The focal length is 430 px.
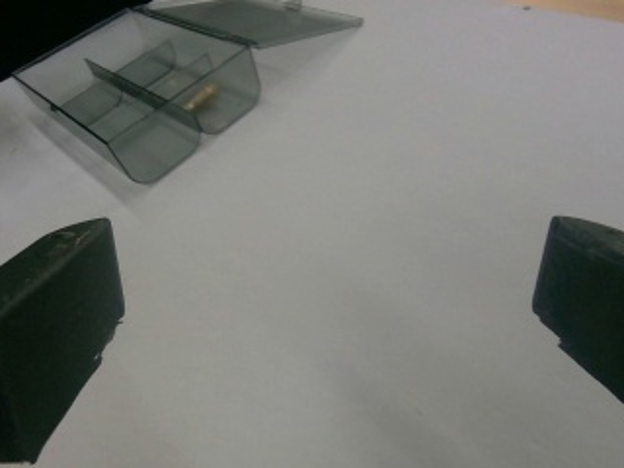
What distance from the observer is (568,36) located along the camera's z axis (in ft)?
1.01

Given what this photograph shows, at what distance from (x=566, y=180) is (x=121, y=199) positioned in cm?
27.1

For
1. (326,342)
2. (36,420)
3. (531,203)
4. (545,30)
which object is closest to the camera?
(36,420)

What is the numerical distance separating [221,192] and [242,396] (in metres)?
0.13

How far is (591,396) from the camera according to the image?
0.527 feet

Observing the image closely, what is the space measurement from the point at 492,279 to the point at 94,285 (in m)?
0.17

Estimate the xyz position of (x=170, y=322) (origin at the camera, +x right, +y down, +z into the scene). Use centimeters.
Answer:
(-7.3, 4.6, 21.6)

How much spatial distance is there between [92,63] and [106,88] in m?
0.02

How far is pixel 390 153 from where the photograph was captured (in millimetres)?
265

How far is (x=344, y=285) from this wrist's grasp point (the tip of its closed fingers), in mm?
101

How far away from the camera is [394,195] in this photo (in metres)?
0.24

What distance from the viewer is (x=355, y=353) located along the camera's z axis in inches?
7.39

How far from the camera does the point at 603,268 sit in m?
0.07

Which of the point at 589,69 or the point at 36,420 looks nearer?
the point at 36,420

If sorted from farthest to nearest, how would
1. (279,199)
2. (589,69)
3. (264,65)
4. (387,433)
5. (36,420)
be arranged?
(264,65)
(589,69)
(279,199)
(387,433)
(36,420)

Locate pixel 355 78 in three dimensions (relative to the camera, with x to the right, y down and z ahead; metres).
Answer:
(0.033, -0.118, 0.324)

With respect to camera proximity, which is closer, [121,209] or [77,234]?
[77,234]

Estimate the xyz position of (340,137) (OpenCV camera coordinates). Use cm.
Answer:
(1.9, -6.4, 28.4)

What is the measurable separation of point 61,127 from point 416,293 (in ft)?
1.11

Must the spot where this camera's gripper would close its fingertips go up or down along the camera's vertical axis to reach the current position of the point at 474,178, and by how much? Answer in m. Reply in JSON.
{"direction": "up", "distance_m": 0.038}

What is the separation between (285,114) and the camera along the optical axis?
0.31m

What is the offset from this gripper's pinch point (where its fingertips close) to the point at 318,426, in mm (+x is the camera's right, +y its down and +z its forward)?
(-2, 71, 59)

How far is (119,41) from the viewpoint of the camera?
0.40 meters

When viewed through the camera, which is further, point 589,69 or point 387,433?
point 589,69

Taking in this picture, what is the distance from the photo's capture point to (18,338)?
0.193 feet

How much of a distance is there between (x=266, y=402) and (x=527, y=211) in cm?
15.8

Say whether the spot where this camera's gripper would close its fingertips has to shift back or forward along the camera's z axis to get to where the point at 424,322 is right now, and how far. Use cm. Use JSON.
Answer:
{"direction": "forward", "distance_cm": 7.9}
